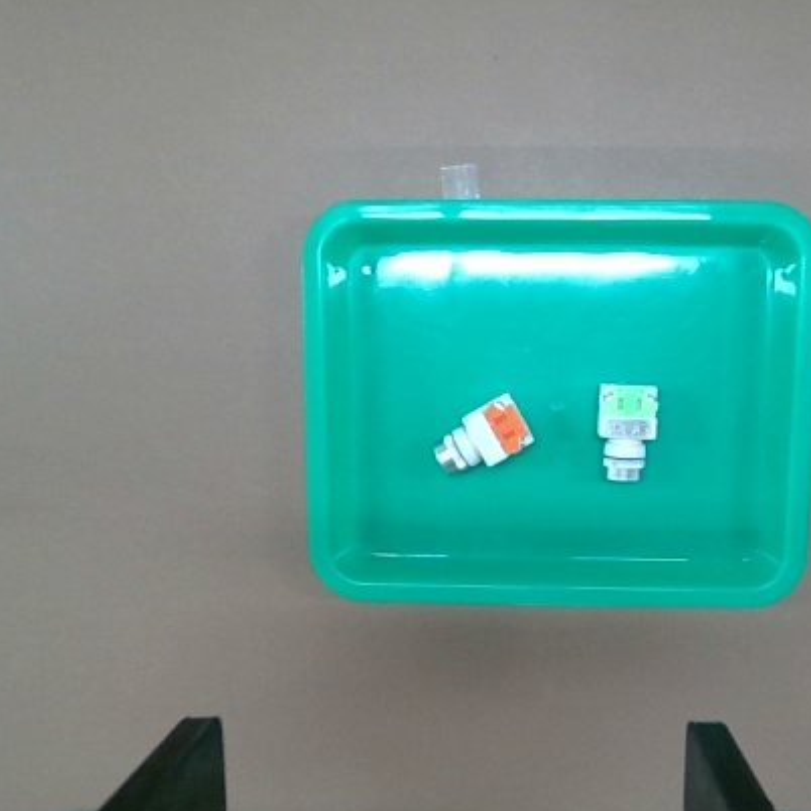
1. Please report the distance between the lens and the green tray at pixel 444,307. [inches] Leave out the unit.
20.9
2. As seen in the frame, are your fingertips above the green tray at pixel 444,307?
no
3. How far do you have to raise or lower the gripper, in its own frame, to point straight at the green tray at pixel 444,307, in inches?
up: 4.8
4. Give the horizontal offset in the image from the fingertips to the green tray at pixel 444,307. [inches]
left: 1.3
